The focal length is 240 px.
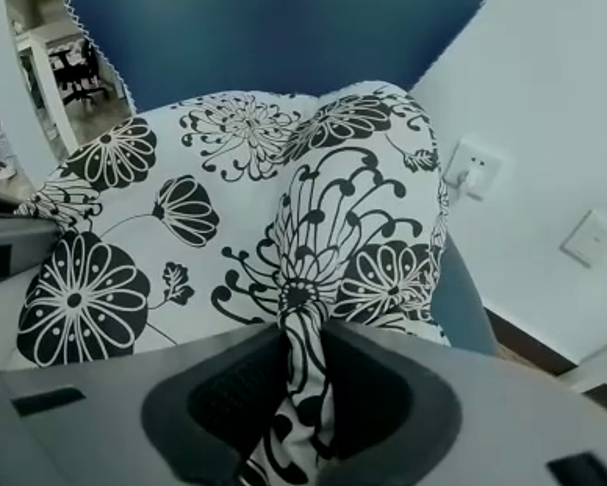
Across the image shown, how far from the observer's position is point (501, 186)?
0.319 meters

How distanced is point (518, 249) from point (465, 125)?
0.850 ft

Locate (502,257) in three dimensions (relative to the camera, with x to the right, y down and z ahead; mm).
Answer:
(393, 41, 389)

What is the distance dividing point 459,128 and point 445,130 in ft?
0.077

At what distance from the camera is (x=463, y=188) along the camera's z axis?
35.6cm

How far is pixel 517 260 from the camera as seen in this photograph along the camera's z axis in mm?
373

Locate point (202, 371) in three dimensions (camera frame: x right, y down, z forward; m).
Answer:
(-0.031, 0.041, 0.069)

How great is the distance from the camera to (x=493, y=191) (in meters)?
0.332

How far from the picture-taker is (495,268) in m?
0.415

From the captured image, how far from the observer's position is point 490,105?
0.257 metres

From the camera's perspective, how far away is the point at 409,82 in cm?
21.6

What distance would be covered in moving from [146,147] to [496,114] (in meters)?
0.437

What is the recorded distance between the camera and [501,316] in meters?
0.468

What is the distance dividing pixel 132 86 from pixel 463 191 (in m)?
0.530

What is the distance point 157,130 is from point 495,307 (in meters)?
0.685

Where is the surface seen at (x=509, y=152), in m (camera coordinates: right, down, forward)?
(0.323, -0.130, 0.280)

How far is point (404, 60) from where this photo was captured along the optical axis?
0.616 feet
